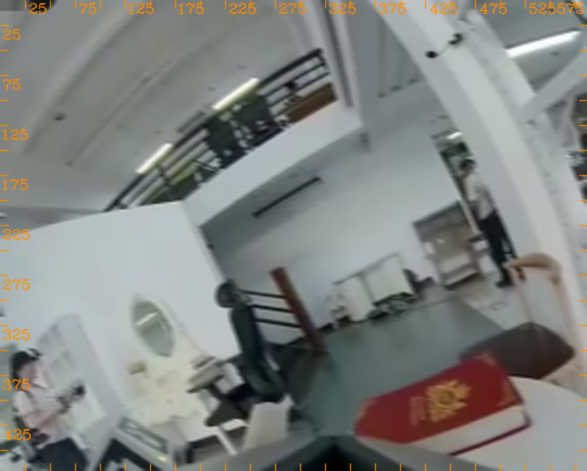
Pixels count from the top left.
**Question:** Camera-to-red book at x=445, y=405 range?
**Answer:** ~1.1 ft

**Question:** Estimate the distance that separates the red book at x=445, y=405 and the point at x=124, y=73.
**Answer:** ~22.3 ft

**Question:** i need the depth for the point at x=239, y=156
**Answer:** ~13.8 ft

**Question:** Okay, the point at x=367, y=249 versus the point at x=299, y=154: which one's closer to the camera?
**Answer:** The point at x=299, y=154

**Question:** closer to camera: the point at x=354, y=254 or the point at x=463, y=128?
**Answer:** The point at x=463, y=128

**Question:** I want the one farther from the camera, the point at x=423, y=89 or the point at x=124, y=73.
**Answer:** The point at x=124, y=73

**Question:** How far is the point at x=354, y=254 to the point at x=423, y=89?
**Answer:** ~8.7 ft

